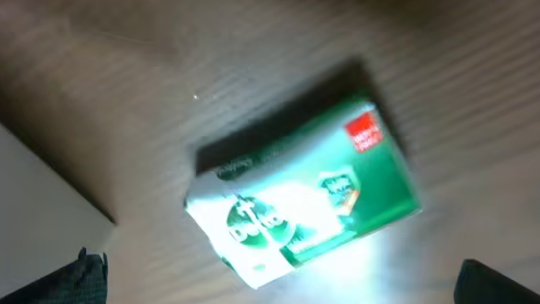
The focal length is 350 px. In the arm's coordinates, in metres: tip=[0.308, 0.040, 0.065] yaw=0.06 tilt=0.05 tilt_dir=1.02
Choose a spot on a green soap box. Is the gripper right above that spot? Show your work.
Green soap box: pixel (306, 194)
Going straight down, the gripper lands at: (277, 198)
Error right in the picture ~ 0.011 m
Error up in the picture ~ 0.001 m
Picture right, in the arm's axes = (cos(yaw), sin(yaw)) = (cos(0.06), sin(0.06)) = (0.998, 0.060)
Picture up, in the arm's axes = (-sin(yaw), cos(yaw)) = (-0.060, 0.998)
Move = error right * picture right + error up * picture up = 0.011 * (0.998, 0.060) + 0.001 * (-0.060, 0.998) = (0.011, 0.002) m
New position = tip + move = (0.308, 0.040) + (0.011, 0.002) = (0.319, 0.042) m
Distance to move = sqrt(0.011**2 + 0.002**2) = 0.011 m
Lined up (within 0.02 m)? 0.011 < 0.02, so yes
